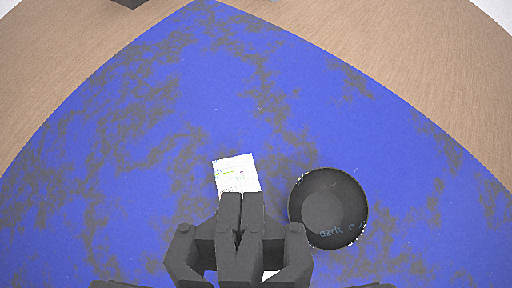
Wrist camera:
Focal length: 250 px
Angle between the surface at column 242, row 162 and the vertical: 90°
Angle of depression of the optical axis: 64°
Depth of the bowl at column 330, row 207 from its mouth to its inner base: 26 mm
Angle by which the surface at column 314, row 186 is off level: 46°
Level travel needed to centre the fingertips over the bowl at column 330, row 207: 86 mm
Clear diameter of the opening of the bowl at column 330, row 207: 84 mm
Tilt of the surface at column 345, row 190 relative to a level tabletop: 50°
